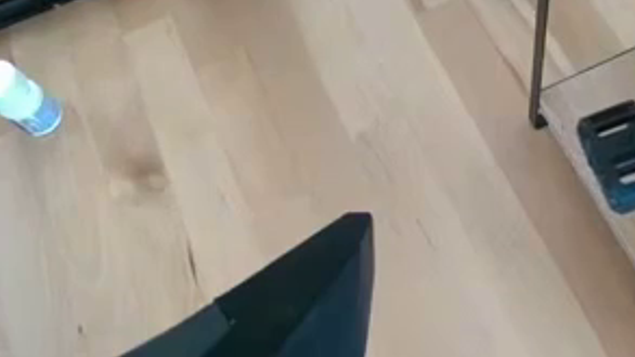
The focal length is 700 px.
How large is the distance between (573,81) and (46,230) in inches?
16.61

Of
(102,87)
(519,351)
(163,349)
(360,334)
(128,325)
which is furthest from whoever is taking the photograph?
(102,87)

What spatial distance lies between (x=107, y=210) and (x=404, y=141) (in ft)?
0.781

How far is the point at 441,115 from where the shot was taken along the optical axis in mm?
555

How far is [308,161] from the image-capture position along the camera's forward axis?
567 millimetres

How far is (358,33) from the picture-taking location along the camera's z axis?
602 mm

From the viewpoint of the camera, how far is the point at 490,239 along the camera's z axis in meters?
0.508

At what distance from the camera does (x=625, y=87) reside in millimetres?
481

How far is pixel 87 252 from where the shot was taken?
58.1cm

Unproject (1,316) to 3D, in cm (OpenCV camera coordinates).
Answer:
(-22.6, 10.0, 57.7)

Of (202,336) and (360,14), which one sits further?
(360,14)

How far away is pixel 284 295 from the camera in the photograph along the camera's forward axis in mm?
76

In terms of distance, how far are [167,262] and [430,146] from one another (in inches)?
8.51

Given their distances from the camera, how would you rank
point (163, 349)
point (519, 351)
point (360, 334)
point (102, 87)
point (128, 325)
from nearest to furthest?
point (163, 349) → point (360, 334) → point (519, 351) → point (128, 325) → point (102, 87)

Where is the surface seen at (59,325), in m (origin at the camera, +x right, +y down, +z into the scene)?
(-0.182, 0.105, 0.563)

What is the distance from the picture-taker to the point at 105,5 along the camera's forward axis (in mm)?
674

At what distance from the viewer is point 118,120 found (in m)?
0.622

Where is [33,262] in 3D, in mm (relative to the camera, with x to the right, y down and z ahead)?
(-210, 62, 588)

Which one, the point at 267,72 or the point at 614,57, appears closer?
the point at 614,57

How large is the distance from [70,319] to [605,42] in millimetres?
465

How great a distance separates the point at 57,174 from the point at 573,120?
0.412 m

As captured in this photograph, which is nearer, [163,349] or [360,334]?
[163,349]

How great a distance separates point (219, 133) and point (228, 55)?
0.244ft
